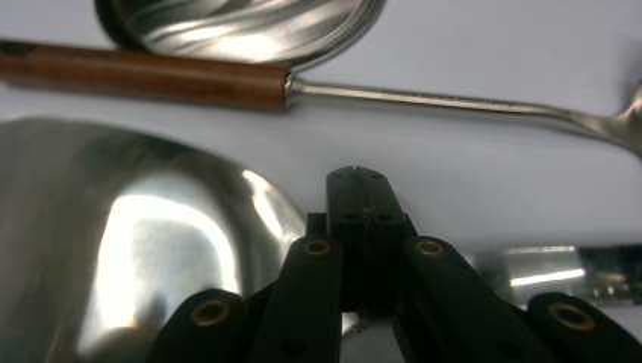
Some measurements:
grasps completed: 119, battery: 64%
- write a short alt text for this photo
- black gripper over shiny metal utensils on a white surface.
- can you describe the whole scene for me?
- a black robot gripper with its fingers closed is over a white surface, with shiny metal kitchenware around it. a utensil with a brown wooden handle and a thin metal shaft lies across the upper part, and a big rounded metal piece sits at the lower left. another shiny metal piece is partly cut off at the top, and a metal strip shows at the right behind the gripper.
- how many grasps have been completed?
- 119 grasps
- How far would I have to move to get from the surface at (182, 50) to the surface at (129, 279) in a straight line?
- Around 0.10 m.
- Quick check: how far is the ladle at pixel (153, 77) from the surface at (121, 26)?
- Around 0.05 m.
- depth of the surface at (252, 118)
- Around 0.13 m.
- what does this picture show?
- it shows a closed black gripper above a white surface with several shiny metal utensils, one of them with a wooden handle.
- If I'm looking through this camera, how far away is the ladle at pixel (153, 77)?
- Around 0.12 m.
